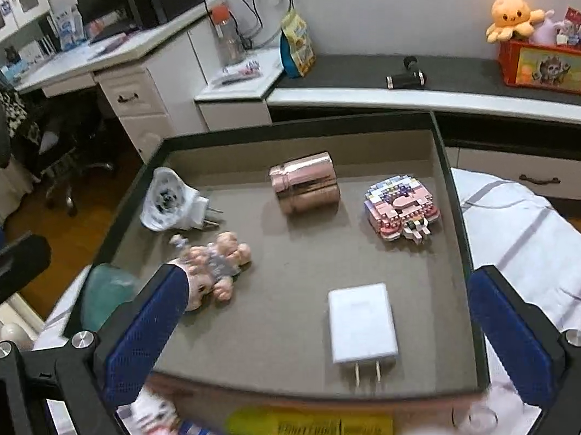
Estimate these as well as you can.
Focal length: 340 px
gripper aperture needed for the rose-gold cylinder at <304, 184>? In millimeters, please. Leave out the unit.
51
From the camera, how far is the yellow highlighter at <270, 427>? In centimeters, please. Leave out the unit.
15.8
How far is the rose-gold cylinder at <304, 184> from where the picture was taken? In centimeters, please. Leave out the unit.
27.1
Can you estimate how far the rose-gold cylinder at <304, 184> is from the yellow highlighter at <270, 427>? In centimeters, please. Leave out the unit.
18.4
